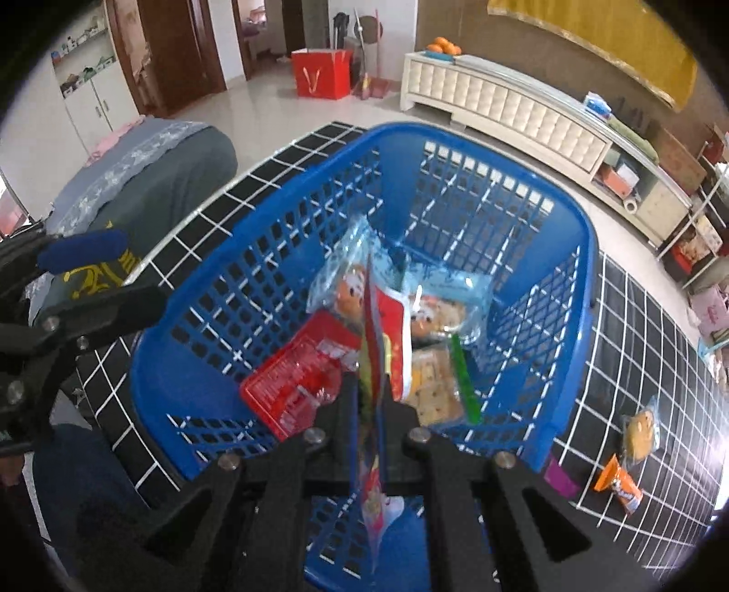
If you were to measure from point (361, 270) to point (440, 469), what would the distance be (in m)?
0.15

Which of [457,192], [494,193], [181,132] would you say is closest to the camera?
[494,193]

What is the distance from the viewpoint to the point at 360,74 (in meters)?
1.40

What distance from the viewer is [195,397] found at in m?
0.13

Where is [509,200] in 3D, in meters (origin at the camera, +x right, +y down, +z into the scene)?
(0.116, -0.088, 0.193)

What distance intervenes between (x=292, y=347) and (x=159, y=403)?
109 mm

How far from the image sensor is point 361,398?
0.11 m

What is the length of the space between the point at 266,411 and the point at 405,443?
133 millimetres

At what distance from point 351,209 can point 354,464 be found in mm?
178

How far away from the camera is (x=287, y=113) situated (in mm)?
1373

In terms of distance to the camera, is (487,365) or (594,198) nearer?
(487,365)

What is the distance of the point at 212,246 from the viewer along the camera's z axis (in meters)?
0.29

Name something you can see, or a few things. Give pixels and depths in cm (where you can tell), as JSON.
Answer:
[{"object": "red pack", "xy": [291, 388], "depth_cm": 18.5}, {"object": "purple pack", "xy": [562, 479], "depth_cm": 16.7}, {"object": "orange pack", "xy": [619, 486]}, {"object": "blue plastic basket", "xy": [255, 228], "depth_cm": 13.5}]

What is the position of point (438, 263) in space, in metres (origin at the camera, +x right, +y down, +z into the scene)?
(0.074, -0.046, 0.276)

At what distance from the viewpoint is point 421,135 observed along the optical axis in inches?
7.26

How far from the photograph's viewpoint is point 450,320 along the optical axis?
20.9cm

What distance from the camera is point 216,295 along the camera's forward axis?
13.3cm

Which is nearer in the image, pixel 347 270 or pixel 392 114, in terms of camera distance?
pixel 347 270
